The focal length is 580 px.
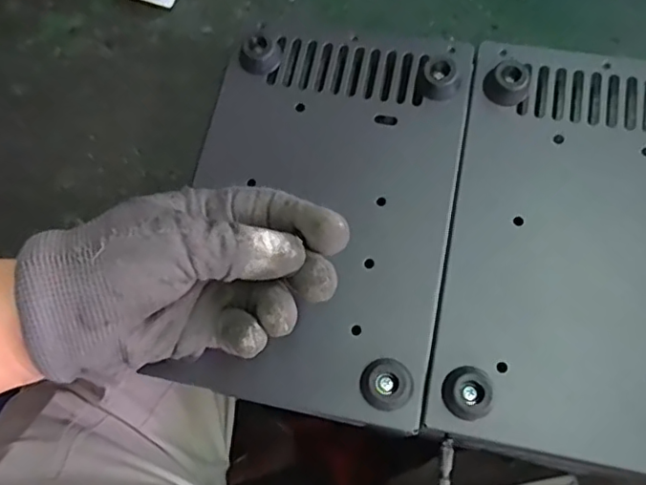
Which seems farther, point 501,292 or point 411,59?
point 411,59

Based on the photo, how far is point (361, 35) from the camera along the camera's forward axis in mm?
368

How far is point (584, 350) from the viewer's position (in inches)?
11.69

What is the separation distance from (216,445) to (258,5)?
1.180ft

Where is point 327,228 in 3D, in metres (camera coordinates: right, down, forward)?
(0.002, -0.006, 0.257)

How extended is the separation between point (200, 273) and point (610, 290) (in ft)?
0.689

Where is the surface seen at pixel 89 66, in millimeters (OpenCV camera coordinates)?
(-158, -119, 394)

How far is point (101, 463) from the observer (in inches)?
16.42

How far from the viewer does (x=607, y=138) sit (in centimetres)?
33.2

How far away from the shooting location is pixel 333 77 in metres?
0.352

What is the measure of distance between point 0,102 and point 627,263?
0.396 metres

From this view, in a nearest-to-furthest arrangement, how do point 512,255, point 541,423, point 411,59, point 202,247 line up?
point 202,247
point 541,423
point 512,255
point 411,59

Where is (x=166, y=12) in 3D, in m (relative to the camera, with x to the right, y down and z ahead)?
(-0.108, -0.159, 0.402)

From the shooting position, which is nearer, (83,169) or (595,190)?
(595,190)

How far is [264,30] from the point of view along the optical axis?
36.9 cm

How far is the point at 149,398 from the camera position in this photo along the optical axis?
18.15 inches

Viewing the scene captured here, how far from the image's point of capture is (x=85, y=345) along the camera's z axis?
24.4 cm

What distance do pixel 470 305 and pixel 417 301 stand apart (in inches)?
1.12

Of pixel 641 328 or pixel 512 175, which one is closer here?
pixel 641 328

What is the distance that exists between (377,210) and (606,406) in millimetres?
152

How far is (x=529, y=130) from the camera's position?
337 millimetres

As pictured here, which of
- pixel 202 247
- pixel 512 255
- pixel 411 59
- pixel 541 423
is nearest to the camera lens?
pixel 202 247

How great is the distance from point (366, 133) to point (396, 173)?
3.1 cm
